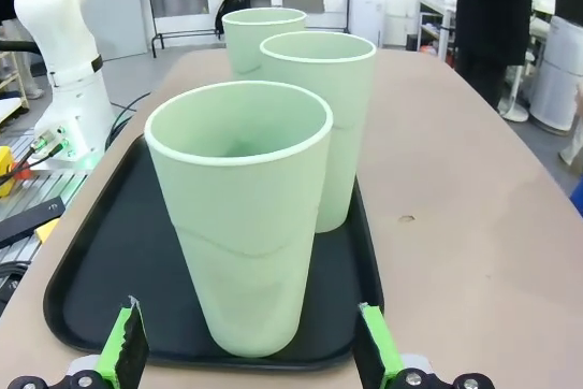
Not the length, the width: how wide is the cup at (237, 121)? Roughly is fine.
7 centimeters, roughly.
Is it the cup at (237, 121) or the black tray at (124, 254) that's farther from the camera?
The farther one is the black tray.
